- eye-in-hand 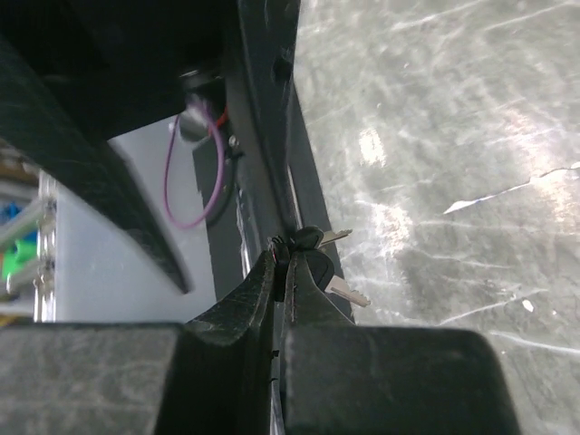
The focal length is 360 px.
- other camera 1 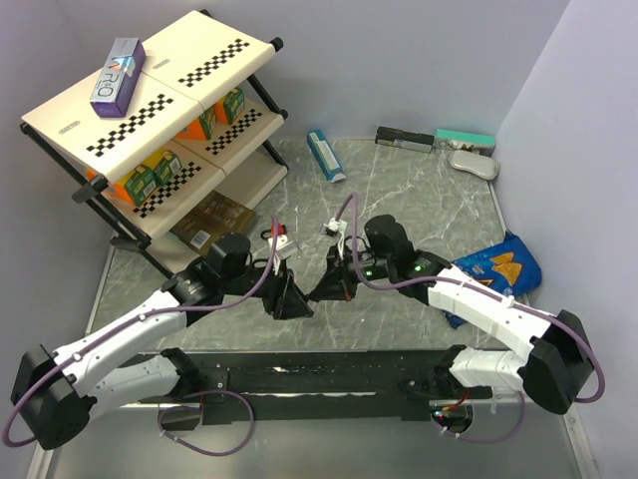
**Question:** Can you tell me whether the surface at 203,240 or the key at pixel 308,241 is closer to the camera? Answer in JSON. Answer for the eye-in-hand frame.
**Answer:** {"value": "key at pixel 308,241"}

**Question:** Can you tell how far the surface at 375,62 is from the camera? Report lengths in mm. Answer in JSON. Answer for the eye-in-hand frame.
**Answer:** {"value_mm": 360}

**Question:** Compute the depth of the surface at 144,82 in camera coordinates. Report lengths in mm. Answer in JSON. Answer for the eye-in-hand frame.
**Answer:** {"value_mm": 117}

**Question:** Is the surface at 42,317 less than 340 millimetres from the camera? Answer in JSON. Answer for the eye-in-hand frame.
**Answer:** {"value": false}

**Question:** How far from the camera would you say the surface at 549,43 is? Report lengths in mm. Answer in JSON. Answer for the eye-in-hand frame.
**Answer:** {"value_mm": 276}

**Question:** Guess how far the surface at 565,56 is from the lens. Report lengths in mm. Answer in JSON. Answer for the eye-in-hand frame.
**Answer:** {"value_mm": 269}

